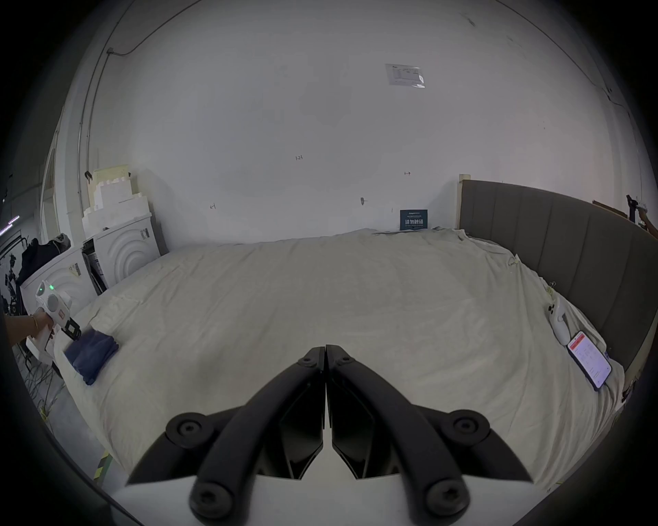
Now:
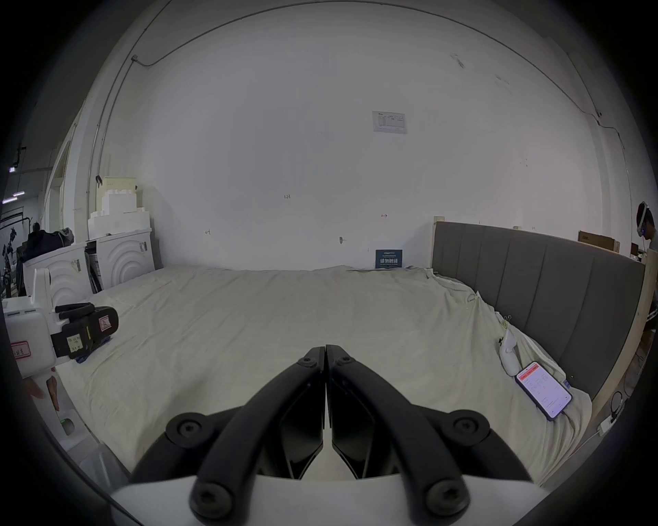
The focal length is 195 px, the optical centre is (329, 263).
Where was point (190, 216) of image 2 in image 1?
[191, 193]
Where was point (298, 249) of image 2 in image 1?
[315, 214]
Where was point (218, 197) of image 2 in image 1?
[221, 167]
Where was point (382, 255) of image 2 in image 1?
[406, 216]
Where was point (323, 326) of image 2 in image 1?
[370, 299]
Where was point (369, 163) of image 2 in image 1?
[387, 118]
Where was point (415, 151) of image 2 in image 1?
[436, 106]
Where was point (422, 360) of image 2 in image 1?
[486, 331]
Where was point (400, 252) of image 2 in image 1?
[425, 212]
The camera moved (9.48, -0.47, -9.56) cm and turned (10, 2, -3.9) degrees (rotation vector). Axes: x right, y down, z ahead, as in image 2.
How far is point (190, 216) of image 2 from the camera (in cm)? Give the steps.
In image 1: (191, 193)
Lens distortion: too large to triangulate
Depth by eye ≈ 123.8 cm
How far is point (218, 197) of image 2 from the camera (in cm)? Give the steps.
In image 1: (221, 167)
Lens distortion: too large to triangulate
Depth by eye ≈ 119.4 cm
